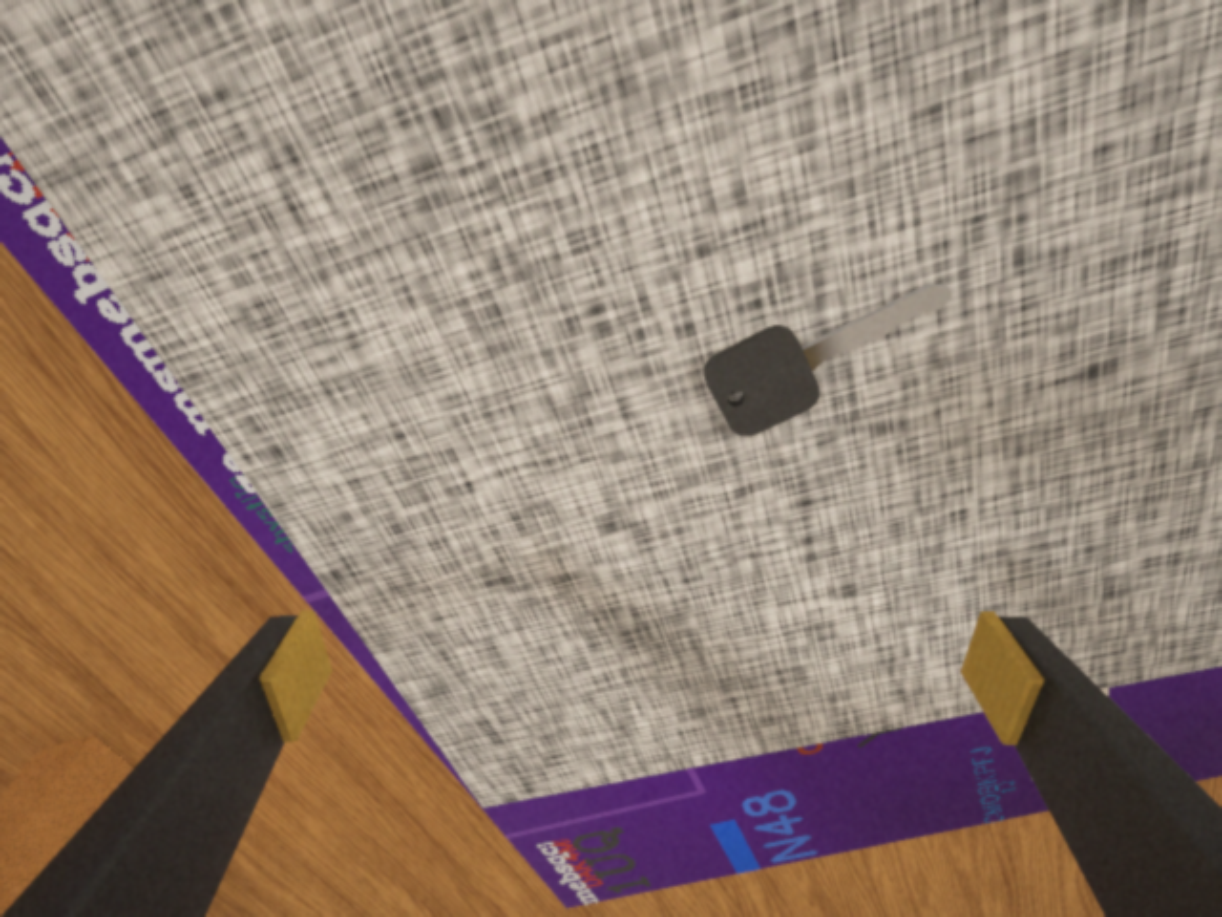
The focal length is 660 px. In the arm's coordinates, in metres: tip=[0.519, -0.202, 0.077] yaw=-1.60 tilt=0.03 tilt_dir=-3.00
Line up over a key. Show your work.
Key: at (791, 365)
Where the gripper would land: (635, 465)
Error right in the image ≈ 0.033 m
Error up in the image ≈ 0.027 m
Image right, in the arm's axes = (cos(yaw), sin(yaw)) = (cos(-1.60), sin(-1.60)) = (-0.029, -1.000)
Image up, in the arm's axes = (-sin(yaw), cos(yaw)) = (1.000, -0.029)
Move = error right · image right + error up · image up = 0.033 · (-0.029, -1.000) + 0.027 · (1.000, -0.029) = (0.026, -0.034) m
Goal = tip + move = (0.519, -0.202) + (0.026, -0.034) = (0.545, -0.236) m
Length of the move = √(0.026² + (-0.034)²) = 0.043 m
Lined up to begin with (within 0.02 m)? 0.043 ≥ 0.02, so no
